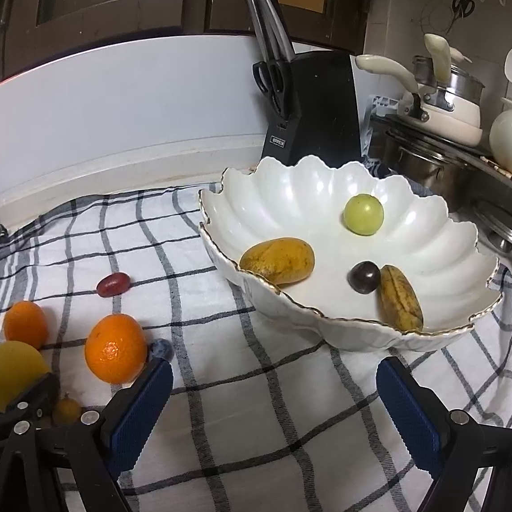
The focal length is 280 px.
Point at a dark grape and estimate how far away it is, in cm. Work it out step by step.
Position in the image: (364, 277)
Edge pixels: (353, 289), (376, 265)
Size in the image = sqrt((376 - 353)^2 + (289 - 265)^2) = 33 px
Real size: about 3.0 cm
Depth = focal length * real size / size in the image = 280 * 3.0 / 33 = 25.5 cm
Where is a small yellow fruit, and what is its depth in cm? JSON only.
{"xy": [66, 410], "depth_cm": 12.7}
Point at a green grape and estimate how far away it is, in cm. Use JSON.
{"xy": [364, 213], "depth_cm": 29.6}
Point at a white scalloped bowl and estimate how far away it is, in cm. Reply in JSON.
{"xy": [427, 229], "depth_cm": 29.7}
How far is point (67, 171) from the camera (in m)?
0.330
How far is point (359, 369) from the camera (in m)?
0.193
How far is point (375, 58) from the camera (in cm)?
26.4
